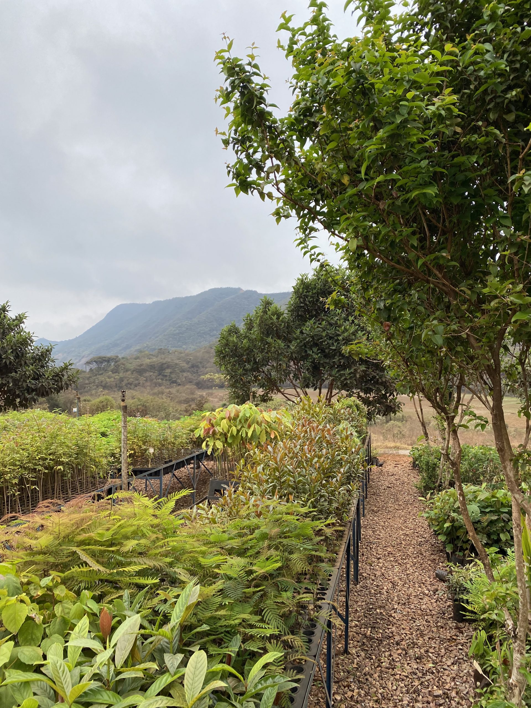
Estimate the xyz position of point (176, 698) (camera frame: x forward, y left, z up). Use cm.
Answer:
(87, 19, -75)

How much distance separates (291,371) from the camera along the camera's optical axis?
9562 mm

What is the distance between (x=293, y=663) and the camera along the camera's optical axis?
1404 millimetres

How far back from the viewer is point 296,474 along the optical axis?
2.73 metres

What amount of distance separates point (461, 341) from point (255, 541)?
137 cm

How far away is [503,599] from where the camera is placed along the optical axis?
86.1 inches

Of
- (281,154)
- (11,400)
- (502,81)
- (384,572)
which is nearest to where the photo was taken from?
(502,81)

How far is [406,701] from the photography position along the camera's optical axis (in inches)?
96.2

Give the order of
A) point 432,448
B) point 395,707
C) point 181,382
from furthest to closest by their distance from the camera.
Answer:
point 181,382, point 432,448, point 395,707

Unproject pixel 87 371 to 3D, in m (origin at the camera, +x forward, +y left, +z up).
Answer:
(31.36, 13.92, -1.37)

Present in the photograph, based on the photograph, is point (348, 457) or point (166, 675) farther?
point (348, 457)

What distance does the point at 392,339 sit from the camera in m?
2.74

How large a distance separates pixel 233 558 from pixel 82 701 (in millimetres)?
619

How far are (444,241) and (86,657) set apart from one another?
2082mm

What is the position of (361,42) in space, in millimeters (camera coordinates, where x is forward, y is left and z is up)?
(1501, -358, 1166)

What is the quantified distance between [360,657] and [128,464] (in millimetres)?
5120

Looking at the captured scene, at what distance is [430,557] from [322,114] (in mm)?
4672

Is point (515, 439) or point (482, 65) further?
point (515, 439)

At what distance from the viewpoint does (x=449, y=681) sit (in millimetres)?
2594

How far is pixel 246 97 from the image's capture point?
173cm

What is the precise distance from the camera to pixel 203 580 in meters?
1.40

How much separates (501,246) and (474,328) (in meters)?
0.37

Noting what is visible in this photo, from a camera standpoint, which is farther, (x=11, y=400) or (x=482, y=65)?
(x=11, y=400)
